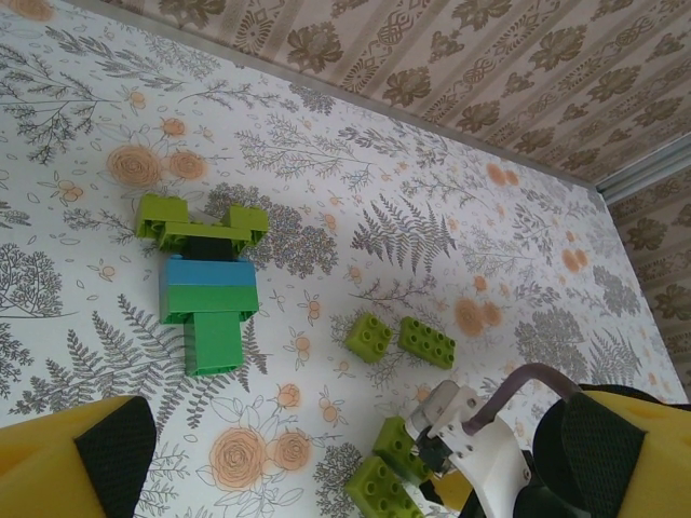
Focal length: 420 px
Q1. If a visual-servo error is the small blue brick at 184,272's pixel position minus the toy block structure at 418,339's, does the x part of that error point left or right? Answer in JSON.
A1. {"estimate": "left"}

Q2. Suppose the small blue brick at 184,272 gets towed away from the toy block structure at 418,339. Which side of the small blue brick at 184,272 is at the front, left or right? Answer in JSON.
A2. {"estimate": "left"}

